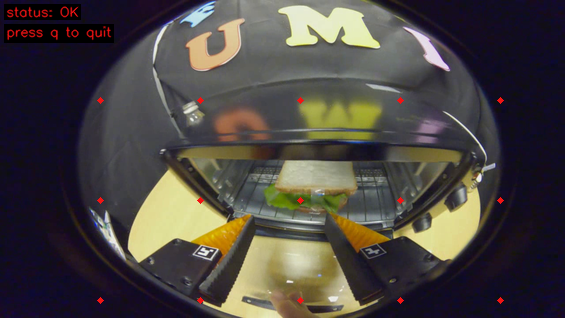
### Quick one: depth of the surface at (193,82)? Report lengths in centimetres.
The surface at (193,82) lies at roughly 36.9 cm from the camera.

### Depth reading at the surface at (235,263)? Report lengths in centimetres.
The distance from the camera to the surface at (235,263) is 6.7 cm.

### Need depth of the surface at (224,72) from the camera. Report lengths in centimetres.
The depth of the surface at (224,72) is 36.8 cm.

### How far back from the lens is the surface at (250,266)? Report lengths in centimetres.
The distance between the camera and the surface at (250,266) comes out to 17.3 cm.

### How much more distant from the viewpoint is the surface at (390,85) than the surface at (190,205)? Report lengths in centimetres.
Subtracting the depth of the surface at (190,205) from that of the surface at (390,85) gives 4.8 cm.

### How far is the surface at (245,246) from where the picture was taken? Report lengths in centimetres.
Measured from the camera, the surface at (245,246) is 9.6 cm away.

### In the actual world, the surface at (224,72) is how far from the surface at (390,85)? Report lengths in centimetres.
As the crow flies, the surface at (224,72) to the surface at (390,85) is 61.3 cm.

